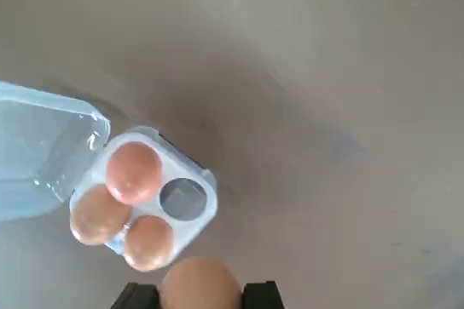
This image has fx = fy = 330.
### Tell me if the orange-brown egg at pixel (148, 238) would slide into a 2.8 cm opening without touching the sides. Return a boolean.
False

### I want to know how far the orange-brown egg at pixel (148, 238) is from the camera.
27.3 cm.

